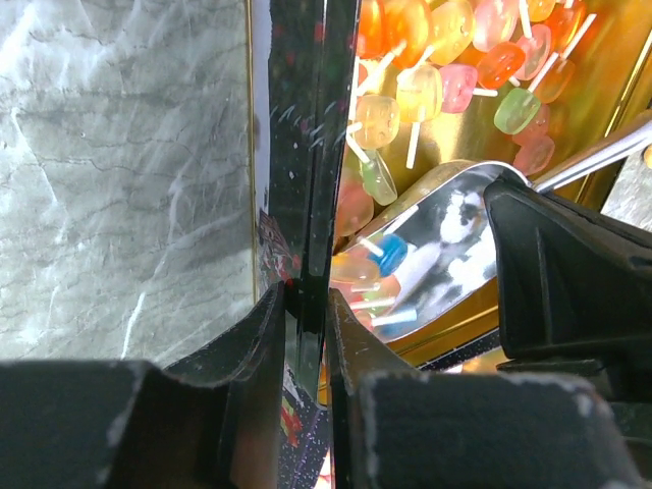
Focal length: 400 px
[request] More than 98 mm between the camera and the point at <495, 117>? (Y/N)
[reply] Y
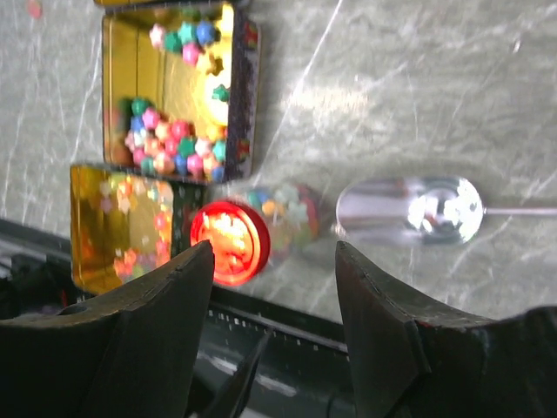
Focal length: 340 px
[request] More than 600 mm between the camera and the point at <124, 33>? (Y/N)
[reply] N
